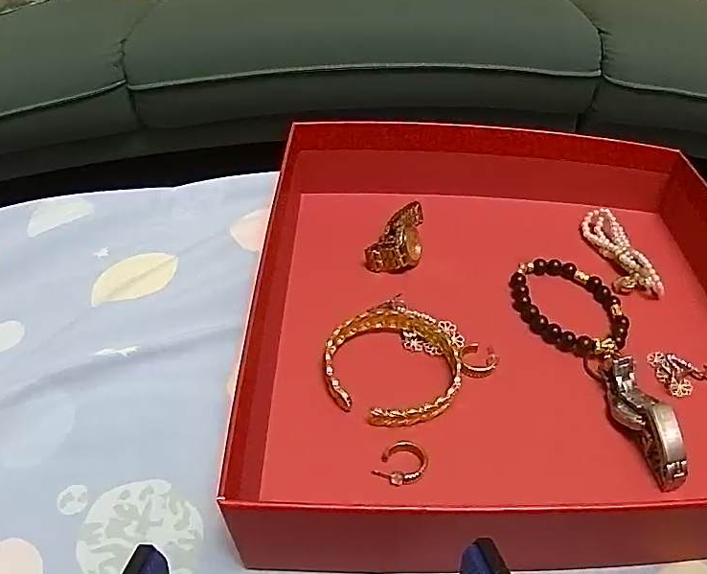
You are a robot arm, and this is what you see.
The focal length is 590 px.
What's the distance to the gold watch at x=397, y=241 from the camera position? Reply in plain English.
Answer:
Somewhere near 303mm.
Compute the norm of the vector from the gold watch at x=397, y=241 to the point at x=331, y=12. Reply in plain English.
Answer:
Close to 636mm.
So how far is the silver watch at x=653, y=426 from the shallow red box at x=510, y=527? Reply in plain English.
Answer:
It's about 88mm.
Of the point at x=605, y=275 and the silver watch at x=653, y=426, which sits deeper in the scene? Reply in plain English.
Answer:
Looks like the point at x=605, y=275.
